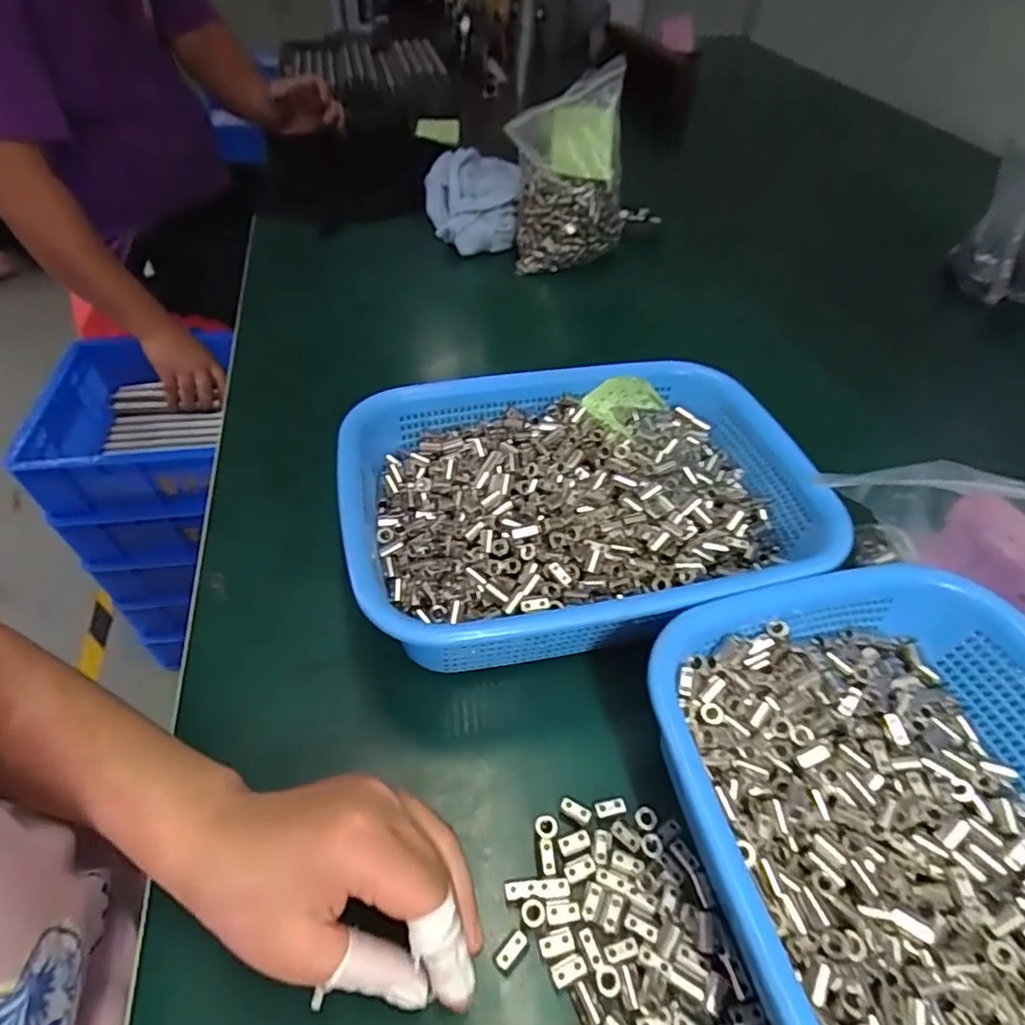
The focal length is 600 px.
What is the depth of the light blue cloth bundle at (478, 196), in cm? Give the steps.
Endpoints: (470, 147), (470, 257)
Actual span ~ 13.8 cm
Span in pixels = 257 - 147 = 110 px
Distance = focal length * actual span / span in pixels = 600 * 13.8 / 110 = 75.3 cm
